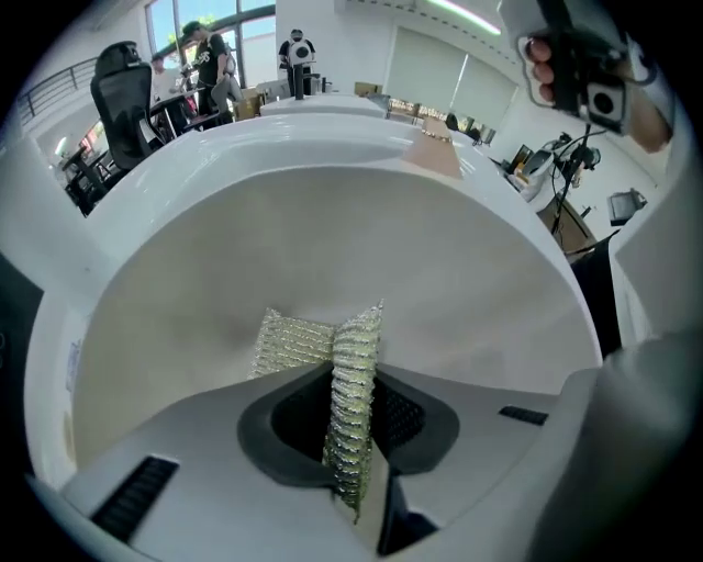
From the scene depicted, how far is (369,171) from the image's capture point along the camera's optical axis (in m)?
0.09

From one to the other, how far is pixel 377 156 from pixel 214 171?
18.9 centimetres

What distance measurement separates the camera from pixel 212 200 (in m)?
0.07

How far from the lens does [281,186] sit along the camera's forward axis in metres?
0.09

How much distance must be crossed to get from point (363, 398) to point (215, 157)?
0.28 metres

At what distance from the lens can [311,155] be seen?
0.16 m

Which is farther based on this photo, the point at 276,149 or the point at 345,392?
the point at 276,149

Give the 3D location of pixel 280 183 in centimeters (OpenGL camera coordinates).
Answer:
(-4.1, 6.1, -9.0)

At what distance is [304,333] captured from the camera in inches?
4.71

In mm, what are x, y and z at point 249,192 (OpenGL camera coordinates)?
(-59, 54, -86)

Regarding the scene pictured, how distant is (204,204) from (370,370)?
135mm

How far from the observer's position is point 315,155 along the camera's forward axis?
163 millimetres

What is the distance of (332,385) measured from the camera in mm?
91

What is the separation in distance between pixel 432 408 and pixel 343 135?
251mm

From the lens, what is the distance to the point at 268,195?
92 mm

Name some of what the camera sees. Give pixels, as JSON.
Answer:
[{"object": "silvery mesh scrubber", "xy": [288, 344]}]

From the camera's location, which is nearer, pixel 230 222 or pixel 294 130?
pixel 230 222
